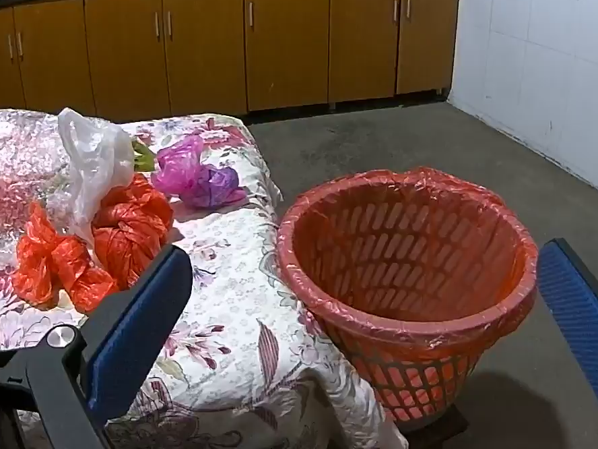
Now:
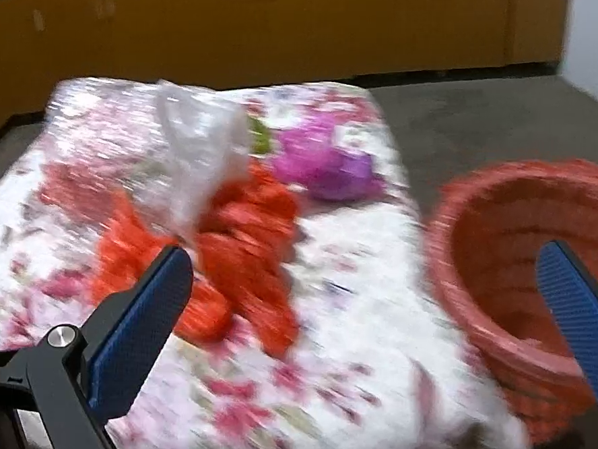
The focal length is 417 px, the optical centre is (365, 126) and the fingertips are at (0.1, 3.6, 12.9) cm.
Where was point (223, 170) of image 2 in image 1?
[111, 177]
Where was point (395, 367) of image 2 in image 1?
[246, 327]
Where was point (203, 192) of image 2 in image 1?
[96, 195]
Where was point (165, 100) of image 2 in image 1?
[68, 126]
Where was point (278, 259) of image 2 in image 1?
[154, 247]
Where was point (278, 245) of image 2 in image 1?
[154, 235]
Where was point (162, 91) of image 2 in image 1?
[65, 118]
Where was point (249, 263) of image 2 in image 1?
[132, 249]
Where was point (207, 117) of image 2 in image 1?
[98, 136]
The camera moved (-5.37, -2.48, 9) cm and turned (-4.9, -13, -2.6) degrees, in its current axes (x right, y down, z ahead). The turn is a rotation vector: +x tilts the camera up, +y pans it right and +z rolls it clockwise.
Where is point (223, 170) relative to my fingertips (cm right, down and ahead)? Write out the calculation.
Same point in image 1: (111, 177)
Lens distortion: too large to triangulate
Estimated depth ≈ 29.4 cm
Right of the camera ≈ -10.5 cm
Down from the camera ≈ 3.3 cm
From the fingertips = (right, down, depth) - fingertips = (-10.5, 3.3, 29.4) - (0.1, 3.6, 12.9) = (-10.6, -0.3, 16.5) cm
Between the fingers? no
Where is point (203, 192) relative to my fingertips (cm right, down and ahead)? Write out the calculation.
Same point in image 1: (96, 195)
Lens distortion: too large to triangulate
Estimated depth ≈ 28.7 cm
Right of the camera ≈ -12.0 cm
Down from the camera ≈ 4.9 cm
From the fingertips = (right, down, depth) - fingertips = (-12.0, 4.9, 28.7) - (0.1, 3.6, 12.9) = (-12.1, 1.3, 15.8) cm
Between the fingers? no
